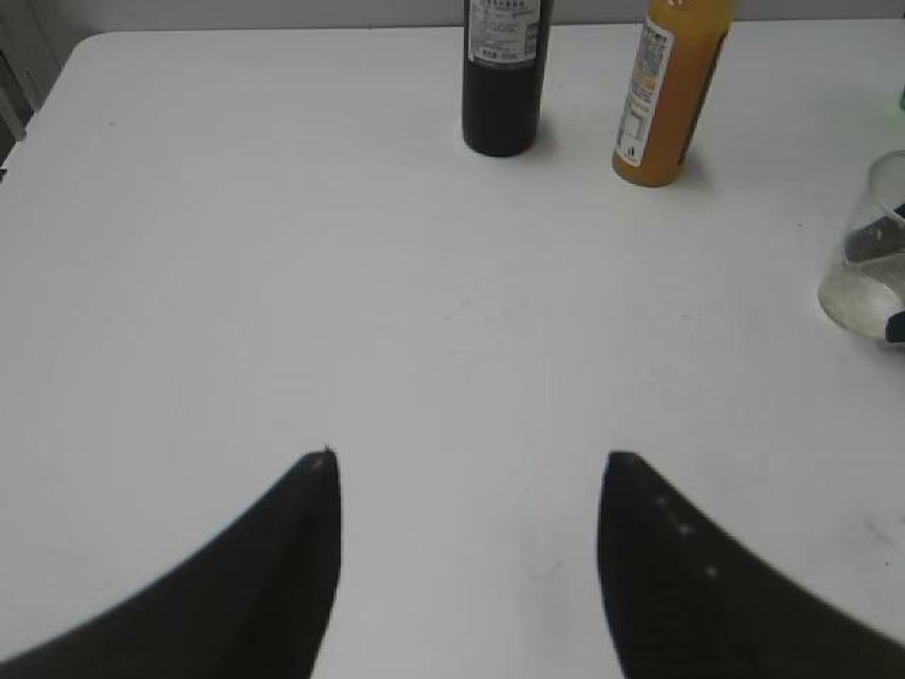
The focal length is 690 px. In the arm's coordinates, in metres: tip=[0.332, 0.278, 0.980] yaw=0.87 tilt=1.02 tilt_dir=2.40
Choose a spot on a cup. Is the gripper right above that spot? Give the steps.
Cup: pixel (870, 270)
Going straight down, the gripper lands: below the picture
Offset right in the picture ≈ 0.234 m
Offset up in the picture ≈ 0.212 m
Picture right, in the arm's axes = (cos(yaw), sin(yaw)) = (cos(0.87), sin(0.87)) = (0.645, 0.764)
Picture up, in the arm's axes = (-sin(yaw), cos(yaw)) = (-0.764, 0.645)
Move = offset right * picture right + offset up * picture up = 0.234 * (0.645, 0.764) + 0.212 * (-0.764, 0.645) = (-0.011, 0.316) m
New position = tip + move = (0.332, 0.278) + (-0.011, 0.316) = (0.321, 0.594) m
Length of the move = sqrt((-0.011)^2 + 0.316^2) = 0.316 m
Lined up (within 0.02 m)? 0.316 >= 0.02, so no
